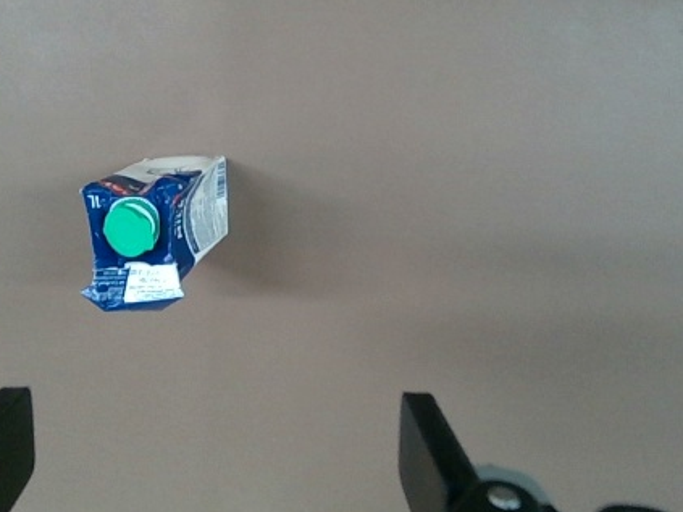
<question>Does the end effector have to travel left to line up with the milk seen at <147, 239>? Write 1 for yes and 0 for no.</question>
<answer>1</answer>
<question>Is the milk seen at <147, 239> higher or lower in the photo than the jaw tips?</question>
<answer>higher</answer>
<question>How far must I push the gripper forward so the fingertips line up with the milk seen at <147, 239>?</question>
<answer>0.204m</answer>
